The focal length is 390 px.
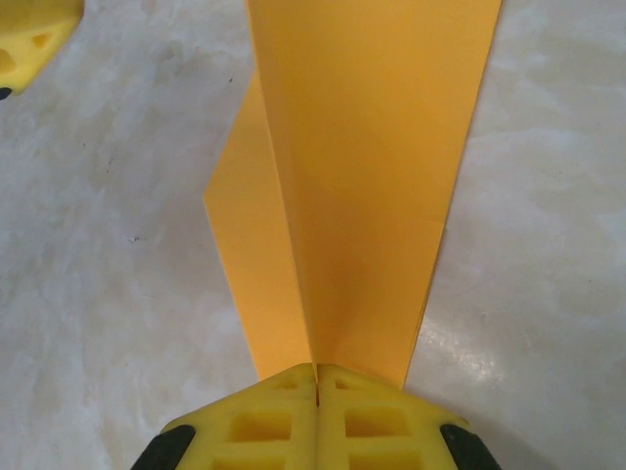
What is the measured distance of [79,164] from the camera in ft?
0.716

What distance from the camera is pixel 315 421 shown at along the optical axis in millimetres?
65

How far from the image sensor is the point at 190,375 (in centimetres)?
13.0

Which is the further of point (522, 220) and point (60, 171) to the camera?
point (60, 171)

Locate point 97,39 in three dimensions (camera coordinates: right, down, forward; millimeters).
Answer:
(-152, -140, 267)

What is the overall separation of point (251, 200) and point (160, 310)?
5.5 centimetres

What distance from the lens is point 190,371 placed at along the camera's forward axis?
0.131 metres

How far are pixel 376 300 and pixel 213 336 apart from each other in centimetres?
5.9

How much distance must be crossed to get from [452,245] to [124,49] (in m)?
0.241

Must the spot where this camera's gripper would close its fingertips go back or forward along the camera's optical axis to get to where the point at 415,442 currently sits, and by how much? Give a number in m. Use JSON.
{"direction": "back", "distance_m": 0.034}

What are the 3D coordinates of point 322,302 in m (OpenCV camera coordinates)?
(0.003, 0.019, 0.115)

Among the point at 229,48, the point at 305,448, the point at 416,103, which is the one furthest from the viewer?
the point at 229,48

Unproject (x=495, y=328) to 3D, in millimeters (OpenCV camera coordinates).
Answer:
(44, 22, 92)

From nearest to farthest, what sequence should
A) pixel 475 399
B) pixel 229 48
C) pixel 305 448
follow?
pixel 305 448
pixel 475 399
pixel 229 48

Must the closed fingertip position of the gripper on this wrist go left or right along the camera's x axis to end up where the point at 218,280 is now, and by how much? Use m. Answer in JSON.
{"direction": "left", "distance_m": 0.035}

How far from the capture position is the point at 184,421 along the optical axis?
0.066 meters

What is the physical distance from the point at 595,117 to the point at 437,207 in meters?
0.045

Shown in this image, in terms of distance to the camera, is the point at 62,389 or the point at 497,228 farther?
the point at 62,389

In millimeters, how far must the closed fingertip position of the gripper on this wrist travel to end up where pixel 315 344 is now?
19

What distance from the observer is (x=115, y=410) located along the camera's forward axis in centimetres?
14.1

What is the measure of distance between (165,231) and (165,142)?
49 millimetres

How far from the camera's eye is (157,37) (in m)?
0.225

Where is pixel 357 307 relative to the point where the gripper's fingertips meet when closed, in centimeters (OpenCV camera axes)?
(1.2, -1.6, 1.6)

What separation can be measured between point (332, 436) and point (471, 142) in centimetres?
8.9

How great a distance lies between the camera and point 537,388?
0.277 feet

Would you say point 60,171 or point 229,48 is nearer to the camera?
point 229,48

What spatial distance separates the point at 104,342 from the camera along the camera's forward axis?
0.157 m
